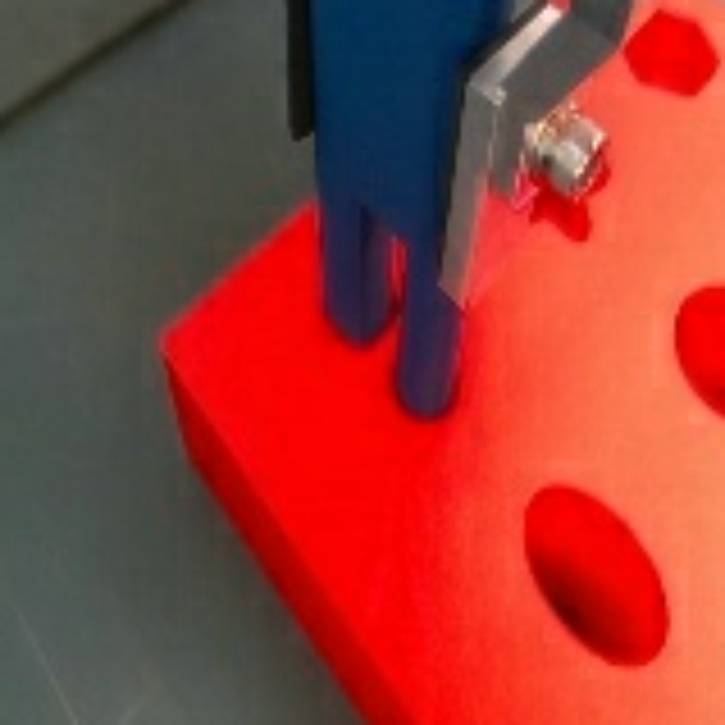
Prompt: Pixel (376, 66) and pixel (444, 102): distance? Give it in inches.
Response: It's about 0.6in.

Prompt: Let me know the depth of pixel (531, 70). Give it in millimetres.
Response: I'd say 103mm.

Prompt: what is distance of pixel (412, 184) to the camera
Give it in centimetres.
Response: Pixel (412, 184) sits about 13.3cm away.

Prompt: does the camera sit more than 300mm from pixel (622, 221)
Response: no

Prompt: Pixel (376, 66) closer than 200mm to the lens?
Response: yes

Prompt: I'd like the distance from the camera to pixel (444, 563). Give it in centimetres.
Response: It's 17.0cm away.

